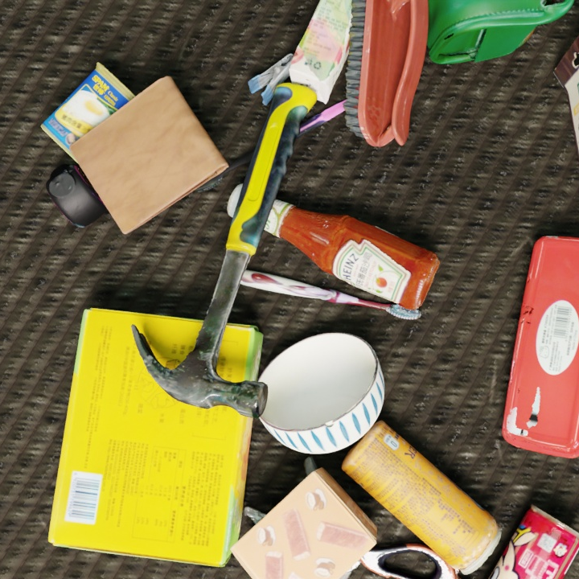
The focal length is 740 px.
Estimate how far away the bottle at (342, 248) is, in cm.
69.5
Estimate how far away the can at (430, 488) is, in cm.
66.5
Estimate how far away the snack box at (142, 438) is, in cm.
67.0
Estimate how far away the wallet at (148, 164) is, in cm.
66.9
